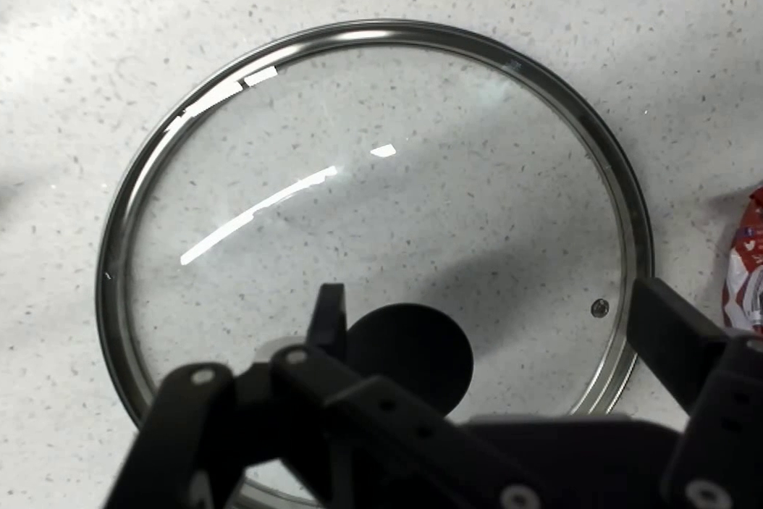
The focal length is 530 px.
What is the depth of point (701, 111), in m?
0.27
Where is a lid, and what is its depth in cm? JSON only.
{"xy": [385, 160], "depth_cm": 25.7}
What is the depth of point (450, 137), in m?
0.26
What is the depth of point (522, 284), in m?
0.28
